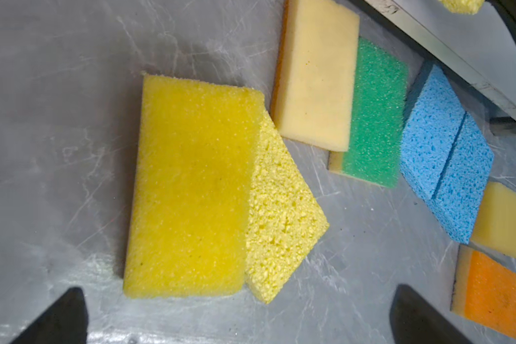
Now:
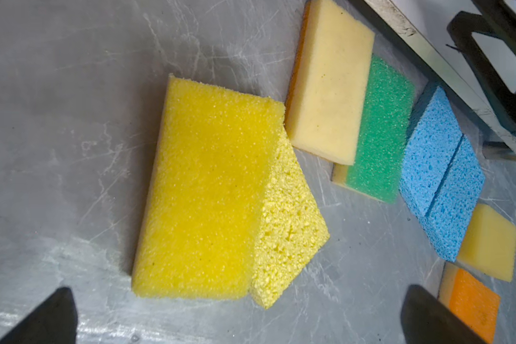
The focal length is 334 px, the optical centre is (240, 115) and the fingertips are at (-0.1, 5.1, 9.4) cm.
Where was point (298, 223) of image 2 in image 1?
[294, 214]
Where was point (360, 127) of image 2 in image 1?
[352, 112]
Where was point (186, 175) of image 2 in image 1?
[168, 172]
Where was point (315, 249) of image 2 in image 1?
[315, 240]
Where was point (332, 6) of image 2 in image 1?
out of view
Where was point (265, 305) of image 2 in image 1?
[266, 299]
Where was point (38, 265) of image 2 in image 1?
[26, 273]
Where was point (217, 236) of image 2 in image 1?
[206, 231]
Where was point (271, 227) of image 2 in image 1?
[266, 220]
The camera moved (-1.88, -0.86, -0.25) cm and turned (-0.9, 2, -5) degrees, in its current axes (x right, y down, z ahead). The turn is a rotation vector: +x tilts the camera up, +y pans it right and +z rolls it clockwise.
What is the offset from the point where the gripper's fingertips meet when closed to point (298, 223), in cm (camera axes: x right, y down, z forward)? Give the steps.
Same point in image 1: (294, 214)
Lens distortion: small
With the camera's turn undone = (294, 214) rotated by (0.9, -2, 5) degrees = (273, 212)
Parallax in x = 273 - 298 = -25 px
Pixels from centre = 273 - 240 = 33 px
Depth = (focal length · move right - pixels from centre · move ahead) / parallax = (334 · (-1.88) - 33 · (-0.25)) / (-25) = (-627.92 - (-8.25)) / (-25) = -619.67 / (-25) = 24.8 cm
Right of the camera ≈ 4.3 cm
Down from the camera ≈ 7.5 cm
From the fingertips = (right, down, depth) - fingertips = (4.3, 7.5, 24.8) - (-0.1, 5.1, 9.4) = (4.4, 2.4, 15.4) cm
If I closed now, would that point be between the fingertips? no
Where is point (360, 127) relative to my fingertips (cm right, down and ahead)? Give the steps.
Same point in image 1: (352, 112)
Lens distortion: small
With the camera's turn undone = (352, 112) rotated by (0.9, -2, 5) degrees = (339, 116)
Parallax in x = 339 - 360 = -21 px
Pixels from centre = 339 - 240 = 99 px
Depth = (focal length · move right - pixels from centre · move ahead) / parallax = (334 · (-1.88) - 99 · (-0.25)) / (-21) = (-627.92 - (-24.75)) / (-21) = -603.17 / (-21) = 28.7 cm
Right of the camera ≈ 10.4 cm
Down from the camera ≈ 0.9 cm
From the fingertips = (right, down, depth) - fingertips = (10.4, 0.9, 28.7) - (-0.1, 5.1, 9.4) = (10.5, -4.2, 19.3) cm
If I closed now, would that point be between the fingertips? no
